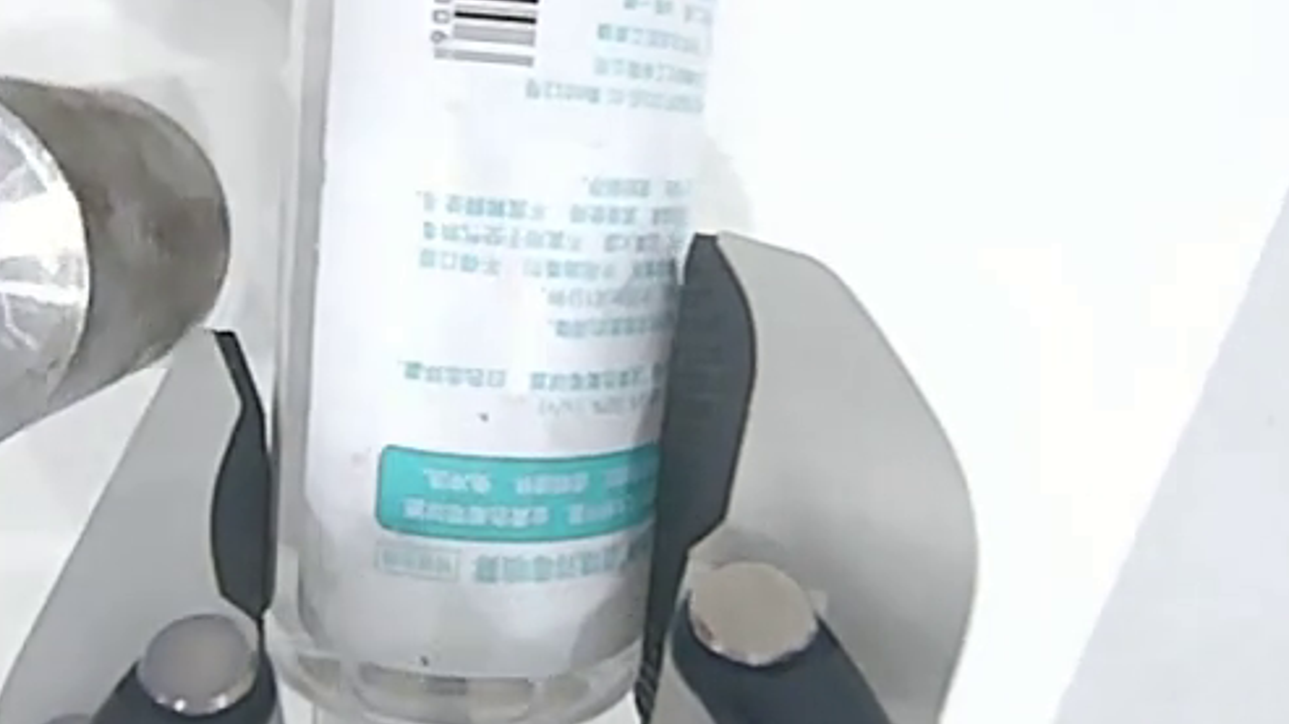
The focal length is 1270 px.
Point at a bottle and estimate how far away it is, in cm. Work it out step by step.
Location: (511, 139)
Edge pixels: (289, 261), (673, 289)
Span in the image = sqrt((673 - 289)^2 + (289 - 261)^2) = 385 px
Physical span ≈ 3.2 cm
Depth = focal length * physical span / span in the image = 1270 * 3.2 / 385 = 10.6 cm
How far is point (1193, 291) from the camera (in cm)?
16.2
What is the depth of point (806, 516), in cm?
9.2
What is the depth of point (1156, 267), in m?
0.16
